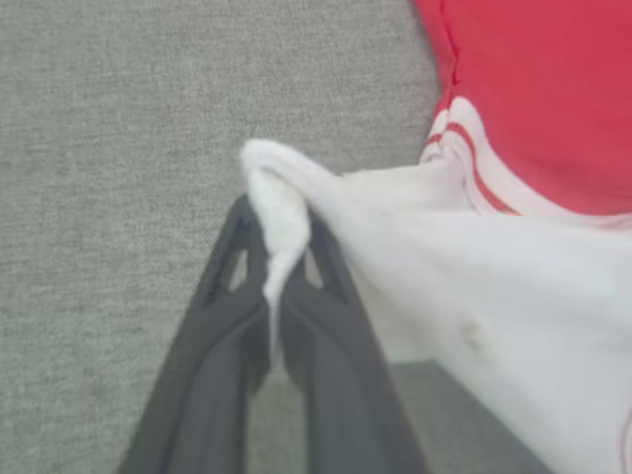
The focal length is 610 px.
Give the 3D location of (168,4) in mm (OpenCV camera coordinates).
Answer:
(-50, -79, 196)

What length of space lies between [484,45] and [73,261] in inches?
5.70

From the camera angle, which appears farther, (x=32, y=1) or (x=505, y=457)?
(x=32, y=1)

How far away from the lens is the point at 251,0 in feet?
0.657

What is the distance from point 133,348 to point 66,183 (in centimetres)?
5.1

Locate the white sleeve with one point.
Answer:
[498,296]

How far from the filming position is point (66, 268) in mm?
157

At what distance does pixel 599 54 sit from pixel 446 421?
135mm

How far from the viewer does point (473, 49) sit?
196 mm

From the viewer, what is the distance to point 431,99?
7.43 inches

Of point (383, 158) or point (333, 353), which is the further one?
point (383, 158)

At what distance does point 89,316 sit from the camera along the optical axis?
15.3 cm

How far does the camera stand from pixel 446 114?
0.183m

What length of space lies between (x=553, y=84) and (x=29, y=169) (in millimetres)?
165

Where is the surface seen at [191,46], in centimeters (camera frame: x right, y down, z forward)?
(-4.0, -6.2, 18.9)

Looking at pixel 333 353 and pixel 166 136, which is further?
pixel 166 136

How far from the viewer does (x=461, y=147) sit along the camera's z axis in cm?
17.8

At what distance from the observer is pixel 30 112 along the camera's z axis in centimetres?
17.3
